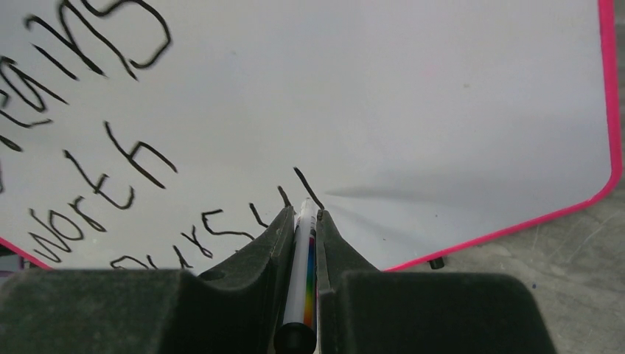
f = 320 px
From the surface at 535,89 to the surface at 561,261 it is 14 cm.
The surface at 254,21 is at a depth of 16 cm.
Measured from the camera, the surface at 561,261 is 23 cm away.
Straight-line distance, the surface at 496,174 to the surface at 380,169: 7 cm.
From the lens, the surface at 496,174 is about 20 cm away.
The estimated depth of the surface at 535,89 from the camera is 17 cm.
The distance from the surface at 254,21 to the surface at 199,183 is 11 cm.
The picture puts the surface at 380,169 at a depth of 21 cm.
